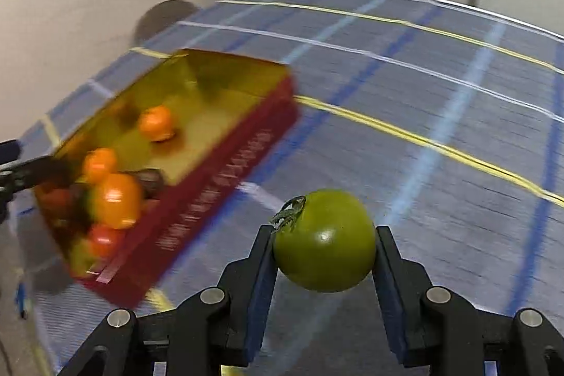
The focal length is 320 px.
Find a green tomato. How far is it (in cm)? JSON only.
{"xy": [324, 240], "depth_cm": 9.7}
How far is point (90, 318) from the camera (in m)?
0.17
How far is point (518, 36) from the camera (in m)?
0.38
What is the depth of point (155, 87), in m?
0.33
